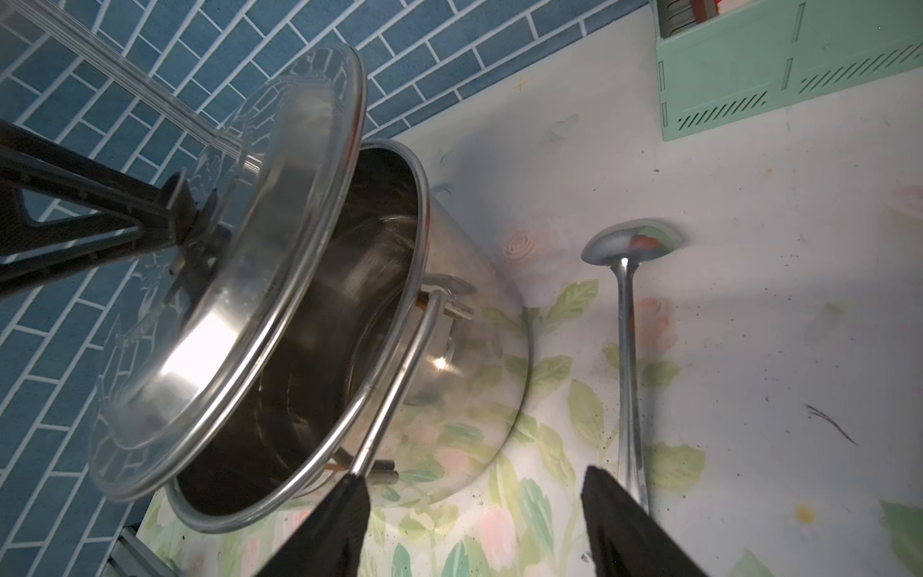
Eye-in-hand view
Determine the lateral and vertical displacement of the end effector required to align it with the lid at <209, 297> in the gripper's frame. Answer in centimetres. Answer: 11.9 left; 2.2 up
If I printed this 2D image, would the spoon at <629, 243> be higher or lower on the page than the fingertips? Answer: higher
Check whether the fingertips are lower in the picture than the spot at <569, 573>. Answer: no
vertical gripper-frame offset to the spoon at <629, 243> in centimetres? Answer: 0.5 up
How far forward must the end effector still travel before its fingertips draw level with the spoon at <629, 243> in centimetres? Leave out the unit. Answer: 20.3
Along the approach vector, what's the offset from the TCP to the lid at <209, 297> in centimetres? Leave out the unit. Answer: 7.0
